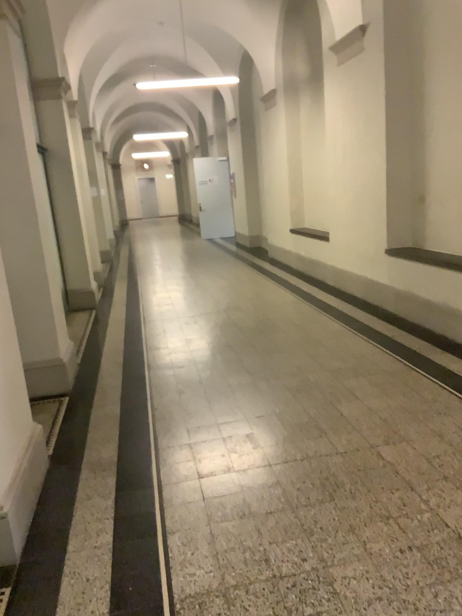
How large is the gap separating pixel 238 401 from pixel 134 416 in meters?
0.73

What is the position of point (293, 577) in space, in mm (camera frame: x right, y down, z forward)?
(249, 1083, 2023)

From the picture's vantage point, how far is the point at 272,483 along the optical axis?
2645 mm

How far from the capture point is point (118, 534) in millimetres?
2344

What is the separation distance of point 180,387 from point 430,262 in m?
2.64

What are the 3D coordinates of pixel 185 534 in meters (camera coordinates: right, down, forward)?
(-0.20, 1.05, 2.32)

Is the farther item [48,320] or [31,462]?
[48,320]

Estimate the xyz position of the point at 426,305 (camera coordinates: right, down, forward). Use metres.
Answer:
(1.89, 0.04, 4.98)

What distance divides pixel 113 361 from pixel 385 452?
2695 millimetres

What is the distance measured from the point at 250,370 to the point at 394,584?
239 cm

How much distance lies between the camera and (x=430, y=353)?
429cm

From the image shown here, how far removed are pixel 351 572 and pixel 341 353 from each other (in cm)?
259

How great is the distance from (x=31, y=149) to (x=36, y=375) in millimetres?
1737

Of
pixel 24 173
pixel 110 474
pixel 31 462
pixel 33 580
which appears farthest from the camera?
pixel 24 173

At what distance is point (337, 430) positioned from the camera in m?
3.13

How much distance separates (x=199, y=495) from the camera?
2590mm

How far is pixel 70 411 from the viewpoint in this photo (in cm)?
375

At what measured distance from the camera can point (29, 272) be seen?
3.95 metres

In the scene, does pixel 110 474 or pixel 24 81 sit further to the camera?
pixel 24 81

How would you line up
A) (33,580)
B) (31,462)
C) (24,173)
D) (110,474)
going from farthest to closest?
(24,173)
(110,474)
(31,462)
(33,580)

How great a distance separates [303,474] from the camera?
2707mm

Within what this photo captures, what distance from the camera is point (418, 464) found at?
2715mm
